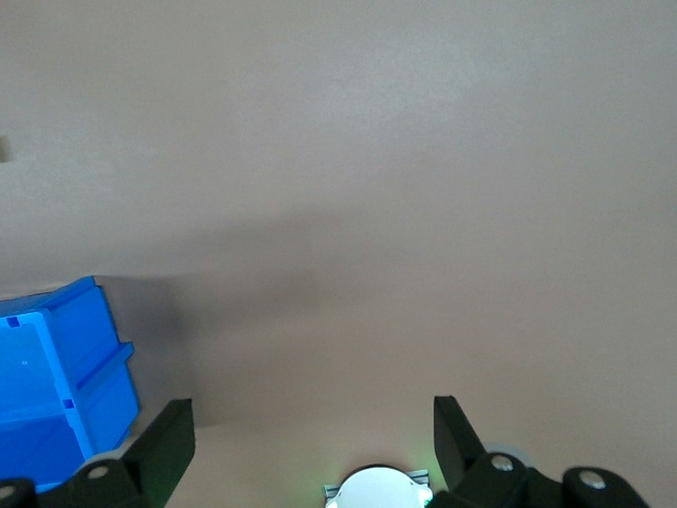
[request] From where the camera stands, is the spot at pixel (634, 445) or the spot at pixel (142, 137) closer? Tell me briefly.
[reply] The spot at pixel (142, 137), by the look of it.
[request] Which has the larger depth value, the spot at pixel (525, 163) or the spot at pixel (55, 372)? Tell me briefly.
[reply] Probably the spot at pixel (525, 163).
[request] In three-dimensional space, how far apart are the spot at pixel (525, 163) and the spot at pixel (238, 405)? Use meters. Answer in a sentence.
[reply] It's about 0.579 meters.
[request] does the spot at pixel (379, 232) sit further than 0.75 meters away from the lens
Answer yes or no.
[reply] No
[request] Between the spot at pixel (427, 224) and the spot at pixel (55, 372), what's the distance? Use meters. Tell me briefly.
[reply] 0.515 meters
